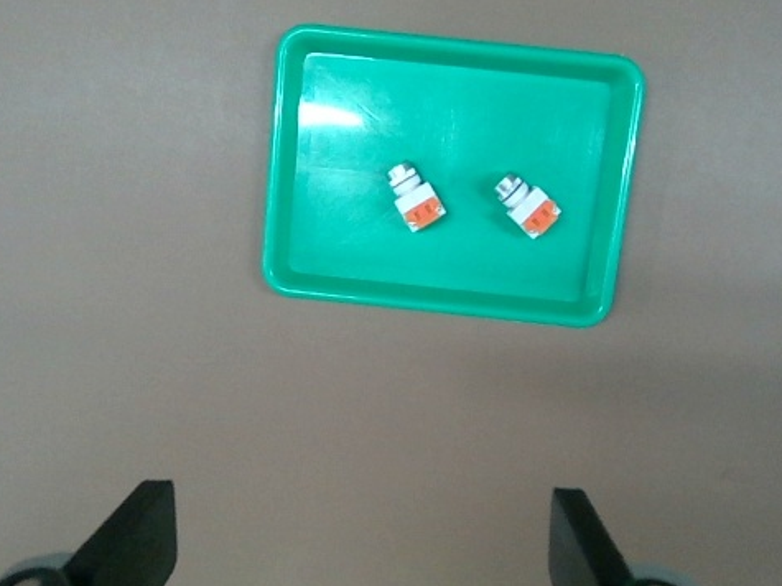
Query: What distance is the green tray from the camera at?
Result: about 63.1 cm
Query: Compared to 14 cm, is the green tray wider? True or false?
Result: true
